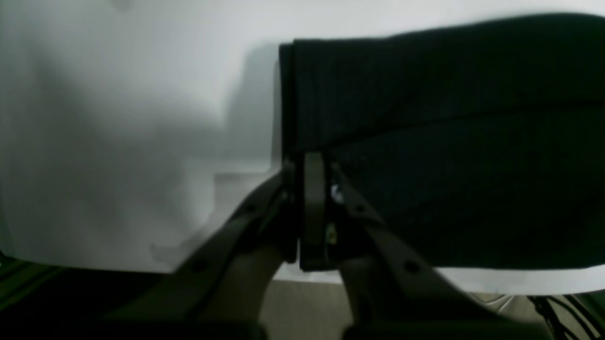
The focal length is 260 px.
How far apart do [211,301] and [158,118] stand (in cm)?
20.2

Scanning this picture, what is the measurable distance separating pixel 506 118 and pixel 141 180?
0.28 meters

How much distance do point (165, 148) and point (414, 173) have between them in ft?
0.65

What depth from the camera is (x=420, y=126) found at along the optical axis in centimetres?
15.8

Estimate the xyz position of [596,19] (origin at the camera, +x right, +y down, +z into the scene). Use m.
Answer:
(0.167, -0.089, 0.143)

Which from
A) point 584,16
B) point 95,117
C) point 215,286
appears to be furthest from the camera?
point 95,117

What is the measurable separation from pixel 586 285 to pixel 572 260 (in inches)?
1.20

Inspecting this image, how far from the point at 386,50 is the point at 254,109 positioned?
0.10m

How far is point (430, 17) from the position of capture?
6.19 inches

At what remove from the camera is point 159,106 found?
0.21 metres

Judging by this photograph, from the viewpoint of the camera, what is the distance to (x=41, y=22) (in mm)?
214

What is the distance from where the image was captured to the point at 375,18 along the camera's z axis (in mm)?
163

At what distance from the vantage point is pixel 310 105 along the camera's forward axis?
157mm

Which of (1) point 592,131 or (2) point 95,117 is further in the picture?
(2) point 95,117

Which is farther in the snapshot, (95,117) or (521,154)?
(95,117)

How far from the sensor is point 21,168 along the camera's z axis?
0.839ft

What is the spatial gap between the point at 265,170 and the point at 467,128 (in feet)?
0.47

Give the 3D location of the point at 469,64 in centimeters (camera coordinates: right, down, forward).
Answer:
(10.2, -6.8, 16.0)

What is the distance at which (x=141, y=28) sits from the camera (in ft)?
0.65

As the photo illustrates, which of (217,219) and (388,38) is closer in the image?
(388,38)

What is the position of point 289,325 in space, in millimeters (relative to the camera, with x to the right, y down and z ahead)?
(-74, 623, 1045)

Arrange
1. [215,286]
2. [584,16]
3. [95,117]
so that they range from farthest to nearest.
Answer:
[95,117], [584,16], [215,286]

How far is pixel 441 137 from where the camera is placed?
0.16 m
